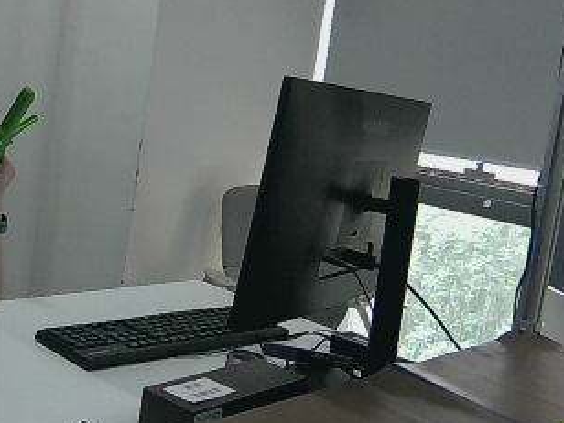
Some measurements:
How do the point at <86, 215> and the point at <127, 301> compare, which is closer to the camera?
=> Looking at the point at <86, 215> and the point at <127, 301>, the camera sits closer to the point at <127, 301>.
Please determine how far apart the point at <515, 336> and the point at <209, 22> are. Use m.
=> The segment joining the point at <515, 336> and the point at <209, 22> has a length of 1.49 metres.
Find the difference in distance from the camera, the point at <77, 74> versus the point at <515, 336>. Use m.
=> The additional distance from the camera to the point at <77, 74>, beyond the point at <515, 336>, is 1.13 metres.
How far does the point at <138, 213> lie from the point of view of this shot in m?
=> The point at <138, 213> has a depth from the camera of 2.44 metres.
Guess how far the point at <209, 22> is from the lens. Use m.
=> Seen from the camera, the point at <209, 22> lies at a depth of 2.52 metres.
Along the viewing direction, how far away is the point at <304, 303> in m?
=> Relative to the camera, the point at <304, 303> sits at a depth of 1.18 metres.
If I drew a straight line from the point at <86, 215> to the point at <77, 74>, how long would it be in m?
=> The distance separating the point at <86, 215> and the point at <77, 74> is roughly 0.43 metres.
